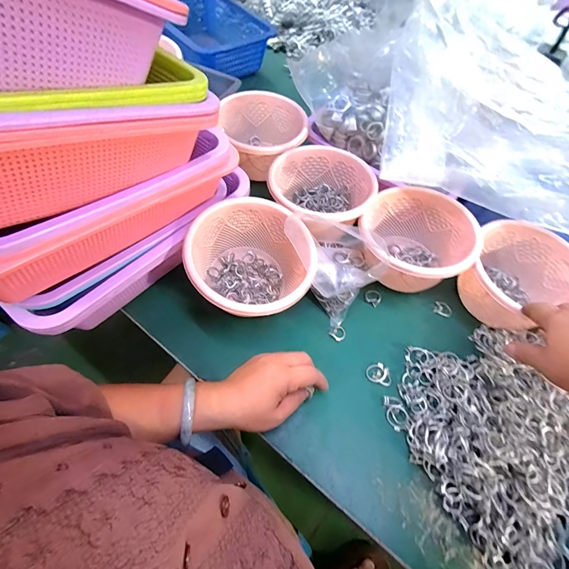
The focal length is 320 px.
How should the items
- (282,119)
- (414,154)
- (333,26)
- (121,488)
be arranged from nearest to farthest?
(121,488)
(414,154)
(282,119)
(333,26)

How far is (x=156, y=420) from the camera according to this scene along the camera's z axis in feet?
1.007

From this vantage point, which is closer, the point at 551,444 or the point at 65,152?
the point at 65,152

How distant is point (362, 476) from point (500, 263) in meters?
0.358

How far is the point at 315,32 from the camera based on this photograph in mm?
764

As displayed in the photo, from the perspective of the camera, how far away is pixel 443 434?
1.114ft

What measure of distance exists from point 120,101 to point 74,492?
25.3 cm

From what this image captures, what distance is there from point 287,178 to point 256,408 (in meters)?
0.332

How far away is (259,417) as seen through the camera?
0.317 meters

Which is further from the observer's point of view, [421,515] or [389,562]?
[389,562]

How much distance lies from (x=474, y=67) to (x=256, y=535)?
556mm

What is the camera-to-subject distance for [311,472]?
0.336 metres

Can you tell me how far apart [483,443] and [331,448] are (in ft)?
0.510

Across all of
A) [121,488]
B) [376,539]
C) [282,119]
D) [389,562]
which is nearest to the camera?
[121,488]

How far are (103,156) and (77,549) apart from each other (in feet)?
0.817

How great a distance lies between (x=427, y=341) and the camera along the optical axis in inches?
16.65

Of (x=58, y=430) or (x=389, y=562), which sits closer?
(x=58, y=430)

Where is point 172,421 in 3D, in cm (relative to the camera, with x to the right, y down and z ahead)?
(-11.0, 13.4, 31.0)

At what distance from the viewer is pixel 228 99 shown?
1.708ft

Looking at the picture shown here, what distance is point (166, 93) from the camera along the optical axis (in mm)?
250

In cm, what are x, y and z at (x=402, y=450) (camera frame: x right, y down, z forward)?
(13.0, 18.4, 35.1)

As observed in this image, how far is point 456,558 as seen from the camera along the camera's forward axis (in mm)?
308

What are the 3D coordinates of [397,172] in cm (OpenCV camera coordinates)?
(13.6, -13.5, 38.3)
